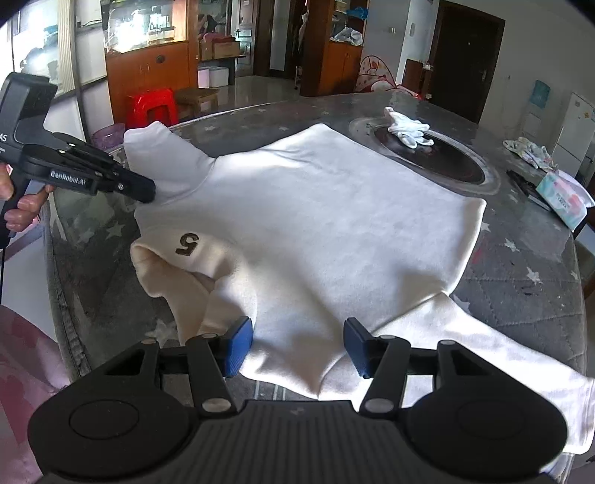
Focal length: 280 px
distance camera the point at (248, 216)
Answer in cm. Roughly is fine. Digits only. 24
Point to a cream-white long-sleeved sweatshirt. (316, 223)
Locate the red stool and estimate the distance from the camera (cm). (153, 106), 141 cm
How far does the purple bin lie from the point of view of this shot? Answer in cm. Roughly is fine. Digits only. 123
Where in the image can you see the grey star-patterned table? (521, 279)
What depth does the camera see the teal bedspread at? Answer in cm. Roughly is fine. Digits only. not found
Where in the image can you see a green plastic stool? can't see any green plastic stool
